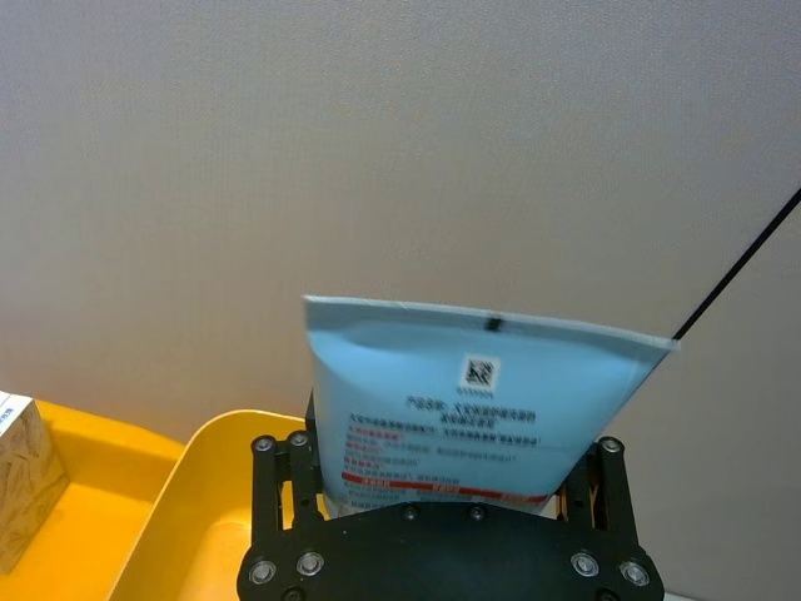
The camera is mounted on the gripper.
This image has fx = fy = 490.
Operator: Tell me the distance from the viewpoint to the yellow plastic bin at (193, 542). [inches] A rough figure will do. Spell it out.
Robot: Thirteen inches
